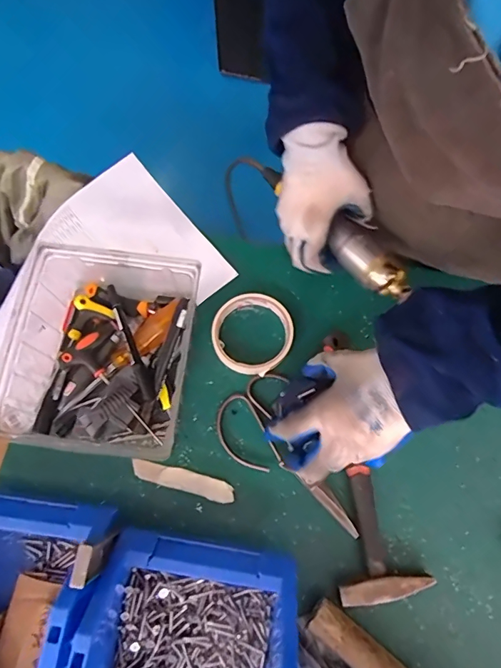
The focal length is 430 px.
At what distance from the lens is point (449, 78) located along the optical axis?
0.220 metres

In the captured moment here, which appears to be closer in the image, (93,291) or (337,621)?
(337,621)

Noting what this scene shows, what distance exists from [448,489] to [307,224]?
1.007 feet

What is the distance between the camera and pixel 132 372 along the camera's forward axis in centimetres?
44.3

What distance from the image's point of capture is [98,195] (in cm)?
53.6

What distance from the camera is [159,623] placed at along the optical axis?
1.232 feet

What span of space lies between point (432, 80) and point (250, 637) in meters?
0.426

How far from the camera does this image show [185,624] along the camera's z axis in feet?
1.242

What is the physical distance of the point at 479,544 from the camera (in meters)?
0.430

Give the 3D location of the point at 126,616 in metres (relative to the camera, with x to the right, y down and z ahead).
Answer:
(-0.107, 0.244, 0.374)

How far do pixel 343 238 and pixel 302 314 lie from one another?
9.9 cm

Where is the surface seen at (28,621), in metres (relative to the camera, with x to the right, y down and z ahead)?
(-0.193, 0.250, 0.377)

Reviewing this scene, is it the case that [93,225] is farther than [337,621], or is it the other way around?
[93,225]

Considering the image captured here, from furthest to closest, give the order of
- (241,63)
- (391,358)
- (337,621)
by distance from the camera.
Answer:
(241,63) > (337,621) > (391,358)

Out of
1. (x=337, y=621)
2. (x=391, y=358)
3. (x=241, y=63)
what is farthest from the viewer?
(x=241, y=63)

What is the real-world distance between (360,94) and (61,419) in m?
0.434

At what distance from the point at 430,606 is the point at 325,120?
471 mm

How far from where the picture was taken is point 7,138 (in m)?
1.378

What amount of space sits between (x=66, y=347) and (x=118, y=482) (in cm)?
14.8

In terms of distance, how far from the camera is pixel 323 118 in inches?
16.01

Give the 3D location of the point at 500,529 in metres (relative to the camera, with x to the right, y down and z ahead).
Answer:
(0.250, 0.196, 0.434)

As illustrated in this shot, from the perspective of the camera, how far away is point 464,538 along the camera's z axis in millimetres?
432
